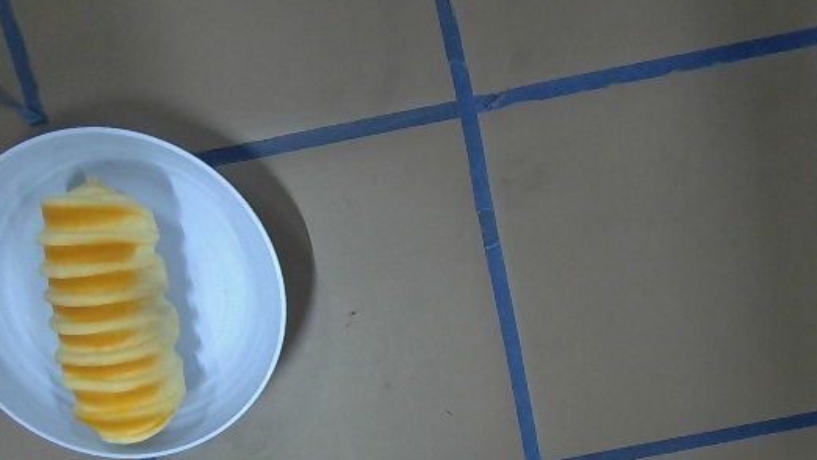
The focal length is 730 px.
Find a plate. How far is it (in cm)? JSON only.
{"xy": [224, 277], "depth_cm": 44.5}
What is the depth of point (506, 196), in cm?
43.7
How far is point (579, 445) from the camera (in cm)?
47.5
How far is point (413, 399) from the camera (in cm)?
46.6
